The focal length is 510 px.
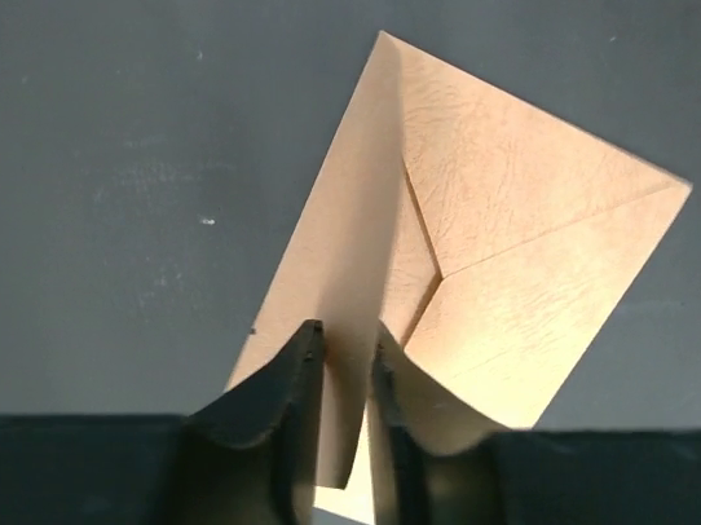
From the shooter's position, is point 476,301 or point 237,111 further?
point 476,301

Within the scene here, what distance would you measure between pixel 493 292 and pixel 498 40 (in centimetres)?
7.9

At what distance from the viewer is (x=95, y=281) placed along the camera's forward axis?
166 mm

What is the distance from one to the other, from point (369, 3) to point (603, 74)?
0.072 m

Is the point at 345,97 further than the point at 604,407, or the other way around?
the point at 604,407

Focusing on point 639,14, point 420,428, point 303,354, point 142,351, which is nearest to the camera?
point 420,428

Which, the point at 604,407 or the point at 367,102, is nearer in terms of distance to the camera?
the point at 367,102

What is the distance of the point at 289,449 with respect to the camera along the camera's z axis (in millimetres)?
63

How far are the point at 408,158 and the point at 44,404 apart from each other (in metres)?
0.156

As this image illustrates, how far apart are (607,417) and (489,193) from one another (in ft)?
0.326

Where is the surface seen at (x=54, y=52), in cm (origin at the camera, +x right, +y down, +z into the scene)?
(-8.6, -6.1, 14.4)

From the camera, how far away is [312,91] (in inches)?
5.89

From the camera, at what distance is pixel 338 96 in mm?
150

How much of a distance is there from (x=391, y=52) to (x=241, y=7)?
1.75 inches

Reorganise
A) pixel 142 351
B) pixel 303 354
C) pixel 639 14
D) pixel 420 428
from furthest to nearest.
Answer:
pixel 142 351 > pixel 639 14 > pixel 303 354 > pixel 420 428

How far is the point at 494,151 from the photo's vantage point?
0.157 meters

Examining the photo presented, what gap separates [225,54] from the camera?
0.146m

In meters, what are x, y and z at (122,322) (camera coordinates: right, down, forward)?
(-0.078, 0.021, 0.171)

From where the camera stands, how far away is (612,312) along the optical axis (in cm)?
17.6

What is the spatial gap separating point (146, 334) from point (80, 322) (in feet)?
0.074

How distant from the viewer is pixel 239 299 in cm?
16.9

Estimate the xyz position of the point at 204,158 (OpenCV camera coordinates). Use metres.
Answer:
(-0.045, -0.032, 0.155)

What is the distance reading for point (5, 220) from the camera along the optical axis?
15.8 centimetres
